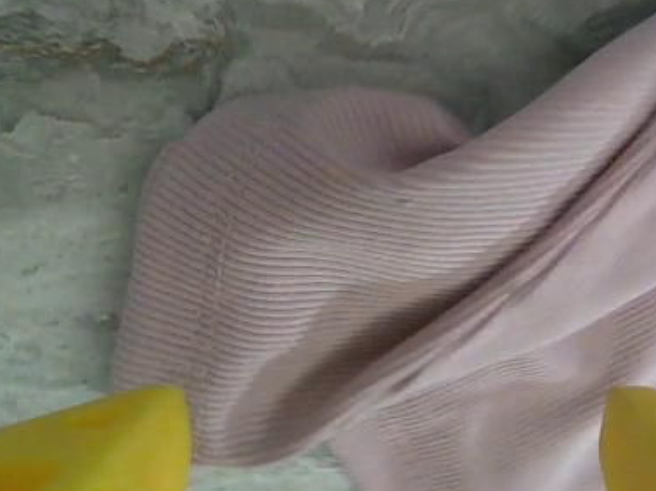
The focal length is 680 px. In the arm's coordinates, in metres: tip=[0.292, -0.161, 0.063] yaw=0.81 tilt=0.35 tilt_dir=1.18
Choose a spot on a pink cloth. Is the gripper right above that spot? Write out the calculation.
Pink cloth: pixel (398, 289)
Spot straight below the gripper: (339, 317)
Offset right in the image ≈ 0.011 m
Offset up in the image ≈ 0.005 m
Image right, in the arm's axes = (cos(yaw), sin(yaw)) = (cos(0.81), sin(0.81)) = (0.689, 0.724)
Image up, in the arm's axes = (-sin(yaw), cos(yaw)) = (-0.724, 0.689)
Move = offset right * image right + offset up * image up = 0.011 * (0.689, 0.724) + 0.005 * (-0.724, 0.689) = (0.004, 0.011) m
Goal = tip + move = (0.292, -0.161) + (0.004, 0.011) = (0.296, -0.150) m
Length of the move = sqrt(0.004^2 + 0.011^2) = 0.012 m
Lined up (within 0.02 m)? 0.012 < 0.02, so yes
